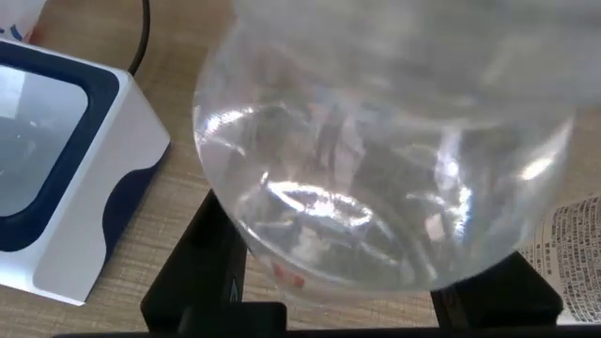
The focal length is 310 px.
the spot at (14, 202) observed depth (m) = 0.123
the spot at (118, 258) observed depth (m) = 0.170
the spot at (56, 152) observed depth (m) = 0.132
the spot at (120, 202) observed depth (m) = 0.161
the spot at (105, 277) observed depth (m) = 0.165
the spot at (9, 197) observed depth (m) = 0.123
